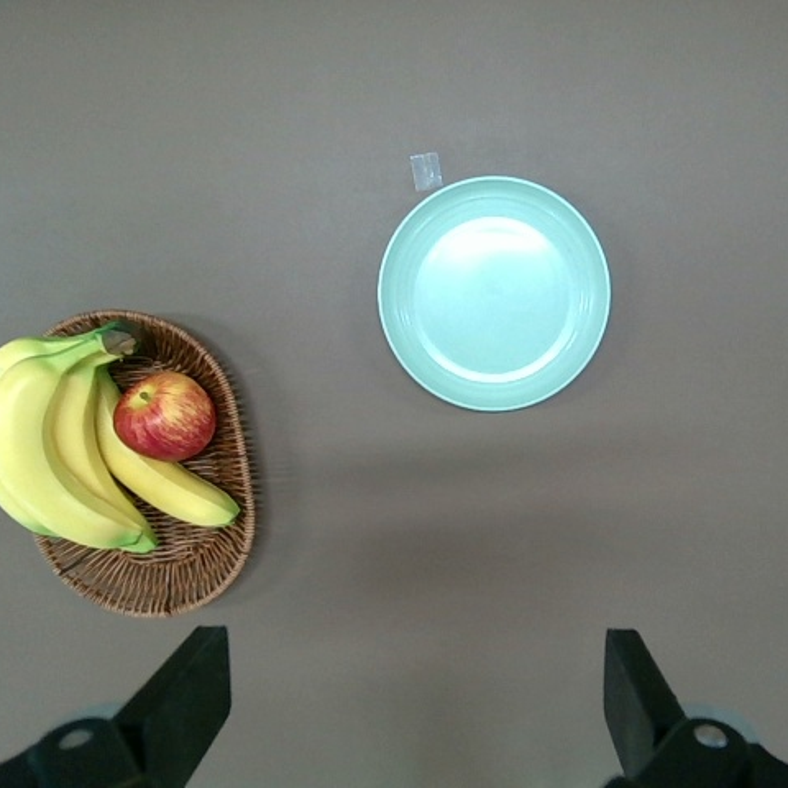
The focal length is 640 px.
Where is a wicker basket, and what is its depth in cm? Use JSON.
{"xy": [168, 581], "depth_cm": 59.8}
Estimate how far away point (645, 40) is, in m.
0.534
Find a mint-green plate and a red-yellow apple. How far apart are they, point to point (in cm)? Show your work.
Mint-green plate: at (493, 279), depth ≈ 56.1 cm
Red-yellow apple: at (164, 417), depth ≈ 52.3 cm
Difference in the image plane ≈ 29.8 cm
Depth difference = 56.1 - 52.3 = 3.8 cm
Distance = √(difference in the image plane² + depth difference²) = √(29.8² + 3.8²) = 30.0 cm
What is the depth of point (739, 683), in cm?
61.7
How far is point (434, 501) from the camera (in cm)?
59.5
